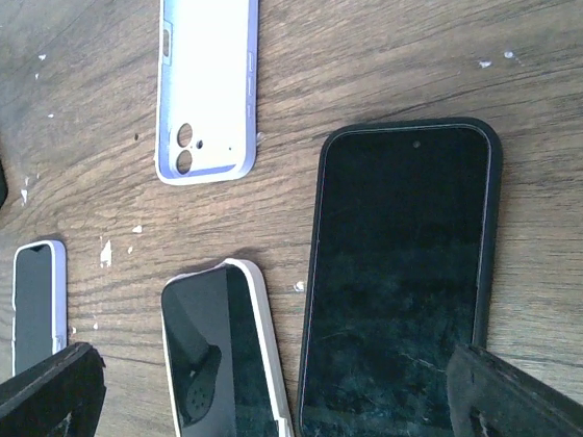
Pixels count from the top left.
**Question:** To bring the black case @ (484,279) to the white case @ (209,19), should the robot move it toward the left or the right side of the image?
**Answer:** Left.

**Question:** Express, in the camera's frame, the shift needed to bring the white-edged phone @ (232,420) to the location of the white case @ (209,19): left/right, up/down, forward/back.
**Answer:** 18 mm to the left; 232 mm up; 40 mm forward.

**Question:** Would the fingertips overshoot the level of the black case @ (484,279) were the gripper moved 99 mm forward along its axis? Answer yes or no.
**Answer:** Yes.

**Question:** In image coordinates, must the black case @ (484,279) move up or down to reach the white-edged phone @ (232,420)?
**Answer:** Down.

